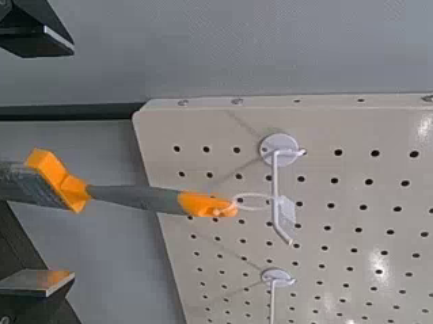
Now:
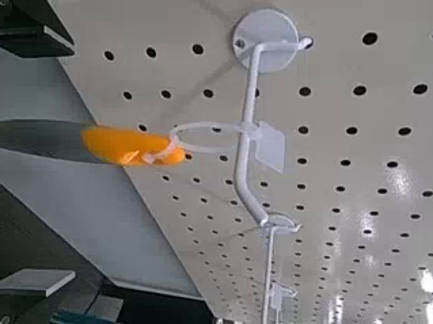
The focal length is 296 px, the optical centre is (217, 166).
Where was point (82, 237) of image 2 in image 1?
[87, 297]
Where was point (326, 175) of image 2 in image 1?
[314, 237]
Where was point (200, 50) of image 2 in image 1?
[238, 151]
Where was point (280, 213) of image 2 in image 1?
[279, 268]
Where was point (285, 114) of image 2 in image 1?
[288, 192]
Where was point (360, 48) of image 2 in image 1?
[333, 157]
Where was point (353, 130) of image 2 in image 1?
[332, 205]
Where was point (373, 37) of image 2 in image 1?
[340, 151]
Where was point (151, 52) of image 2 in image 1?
[206, 149]
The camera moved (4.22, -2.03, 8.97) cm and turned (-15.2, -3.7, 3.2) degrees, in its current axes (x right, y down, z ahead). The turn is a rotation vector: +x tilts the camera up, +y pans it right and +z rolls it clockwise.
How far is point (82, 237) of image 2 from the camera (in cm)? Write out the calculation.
In image 1: (87, 297)
Lens distortion: small
With the camera's turn undone = (87, 297) rotated by (15.2, 3.7, -3.2) degrees = (123, 215)
Shift in x = 123 - 82 = 41 px
Pixels from centre = 123 - 217 = -94 px
Depth = (focal length · move right - pixels from centre · move ahead) / shift = (296 · 4.22 - (-94) · 8.97) / 41 = (1249.12 - (-843.18)) / 41 = 2092.3 / 41 = 51.0 cm
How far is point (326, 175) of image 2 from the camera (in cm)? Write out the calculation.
In image 1: (314, 237)
Lens distortion: small
With the camera's turn undone = (314, 237) rotated by (15.2, 3.7, -3.2) degrees = (335, 152)
Shift in y = 152 - 175 = -23 px
Pixels from centre = 152 - 166 = -14 px
Depth = (focal length · move down - pixels from centre · move ahead) / shift = (296 · (-2.03) - (-14) · 8.97) / (-23) = (-600.88 - (-125.58)) / (-23) = -475.3 / (-23) = 20.7 cm
